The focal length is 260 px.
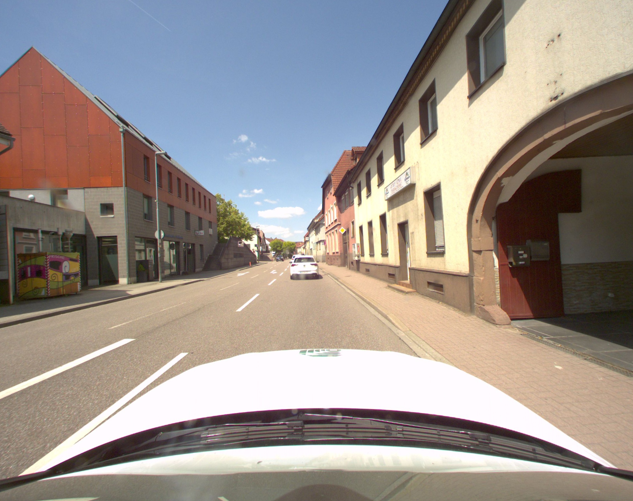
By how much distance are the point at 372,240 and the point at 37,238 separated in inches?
671

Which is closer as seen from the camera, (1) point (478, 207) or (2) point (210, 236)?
(1) point (478, 207)

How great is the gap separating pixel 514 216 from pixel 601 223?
2022 millimetres

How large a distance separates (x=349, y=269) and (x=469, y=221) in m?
14.2

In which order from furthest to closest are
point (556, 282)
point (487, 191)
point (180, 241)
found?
point (180, 241)
point (556, 282)
point (487, 191)

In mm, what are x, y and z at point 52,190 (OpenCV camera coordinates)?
(-16027, -3608, 15724)

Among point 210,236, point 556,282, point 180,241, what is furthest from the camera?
point 210,236

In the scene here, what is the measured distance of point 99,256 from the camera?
52.6 ft

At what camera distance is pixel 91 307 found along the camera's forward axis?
9.41 metres

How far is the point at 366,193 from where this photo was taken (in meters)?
13.8

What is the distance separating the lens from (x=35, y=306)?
9105 millimetres

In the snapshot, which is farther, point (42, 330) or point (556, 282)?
point (42, 330)

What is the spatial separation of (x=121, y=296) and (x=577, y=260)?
15.4 m

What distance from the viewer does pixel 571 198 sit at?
17.3 ft

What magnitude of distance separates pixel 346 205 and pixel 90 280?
1809 cm

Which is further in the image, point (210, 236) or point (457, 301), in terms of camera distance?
point (210, 236)

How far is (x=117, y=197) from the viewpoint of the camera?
629 inches

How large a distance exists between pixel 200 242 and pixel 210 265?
108 inches

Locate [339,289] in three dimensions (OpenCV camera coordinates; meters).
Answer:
(0.97, 1.61, 10.73)

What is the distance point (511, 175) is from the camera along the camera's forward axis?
4.63 m

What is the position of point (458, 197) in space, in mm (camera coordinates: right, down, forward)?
(3109, -1148, 5645)

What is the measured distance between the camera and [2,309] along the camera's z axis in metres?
8.76

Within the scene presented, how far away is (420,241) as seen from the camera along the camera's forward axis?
763 centimetres
